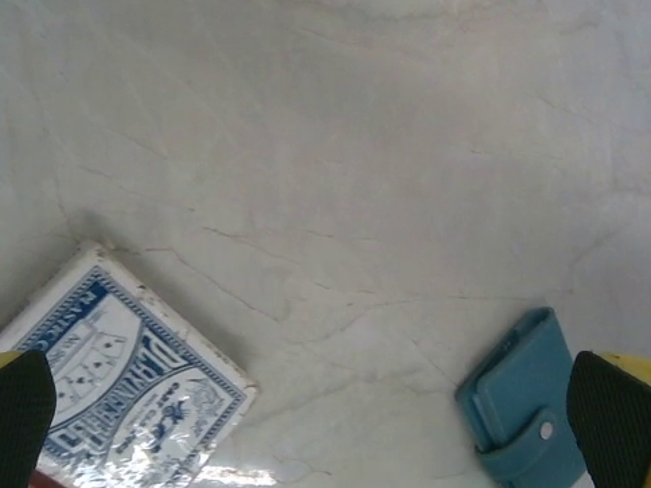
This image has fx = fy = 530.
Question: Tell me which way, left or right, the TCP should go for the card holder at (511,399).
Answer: Right

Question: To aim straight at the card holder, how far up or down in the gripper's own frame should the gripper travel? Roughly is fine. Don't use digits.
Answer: One hundred sixty-five millimetres down

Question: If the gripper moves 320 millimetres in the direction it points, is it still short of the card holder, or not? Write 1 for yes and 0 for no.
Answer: 0

